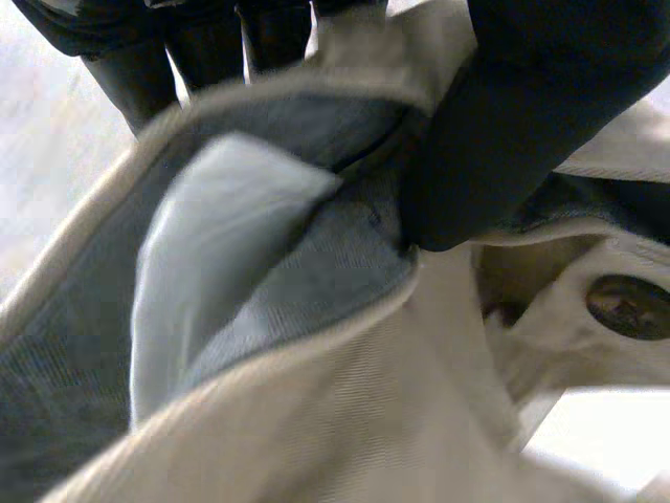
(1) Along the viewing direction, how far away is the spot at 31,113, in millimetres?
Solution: Approximately 562 millimetres.
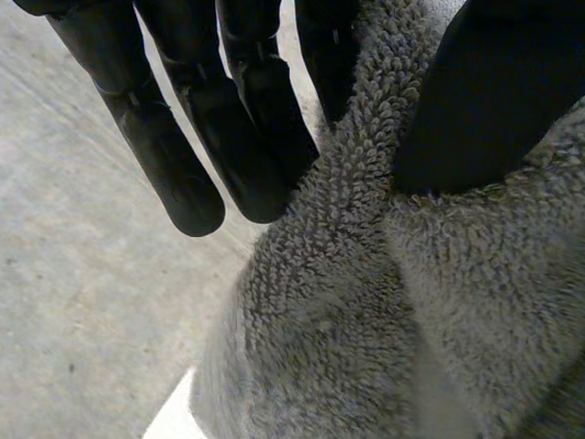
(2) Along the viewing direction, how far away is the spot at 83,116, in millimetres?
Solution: Approximately 483 millimetres.
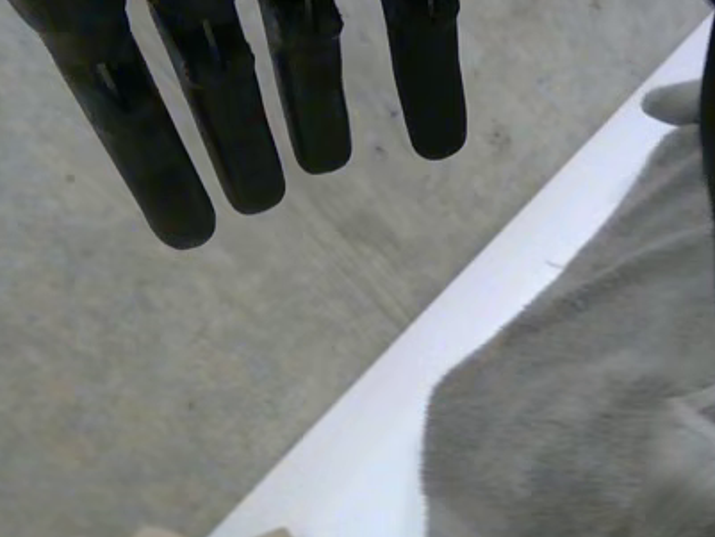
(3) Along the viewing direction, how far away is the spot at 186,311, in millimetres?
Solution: Approximately 667 millimetres.
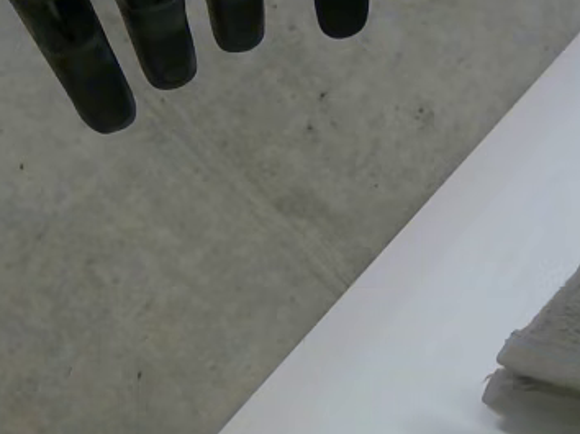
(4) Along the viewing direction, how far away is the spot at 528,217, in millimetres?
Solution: Approximately 459 millimetres.
